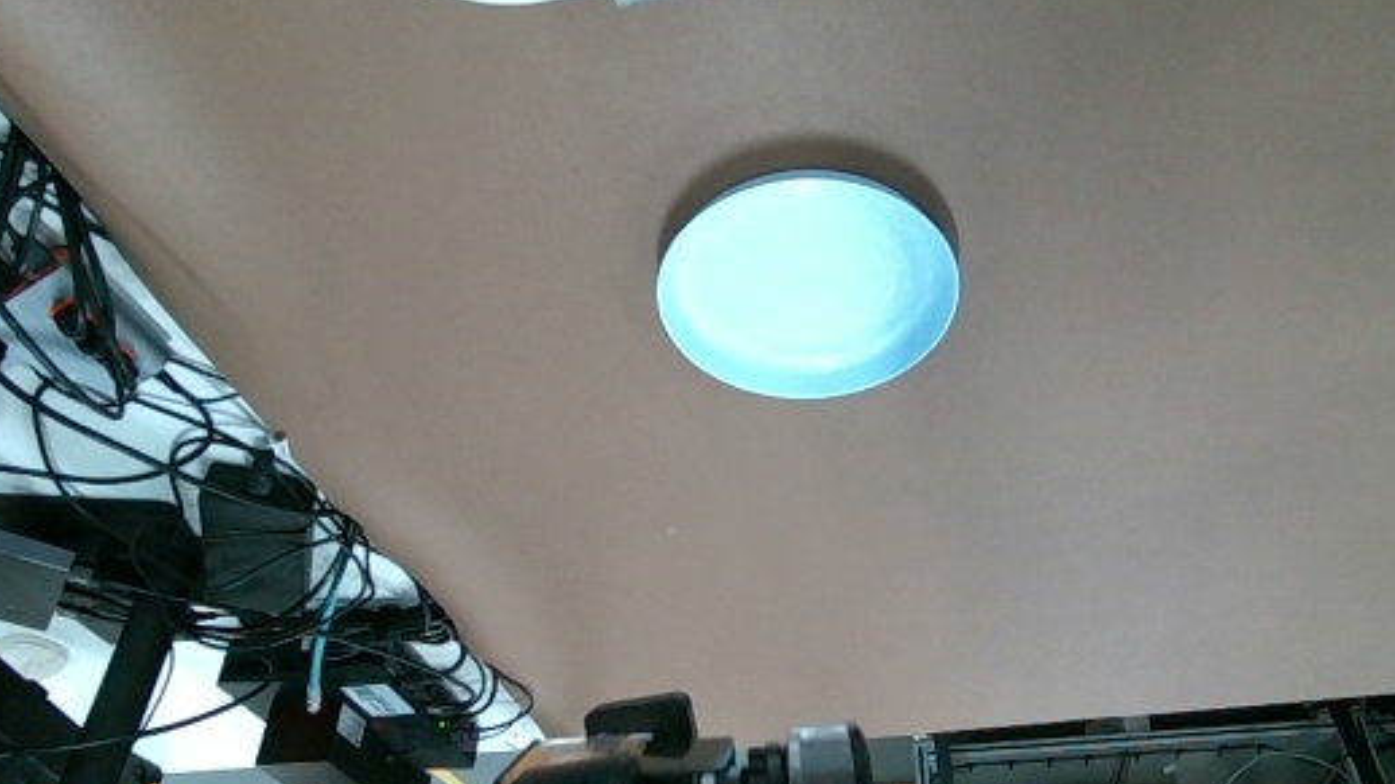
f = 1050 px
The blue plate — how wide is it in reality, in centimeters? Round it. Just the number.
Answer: 19
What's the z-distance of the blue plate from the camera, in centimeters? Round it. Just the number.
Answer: 66
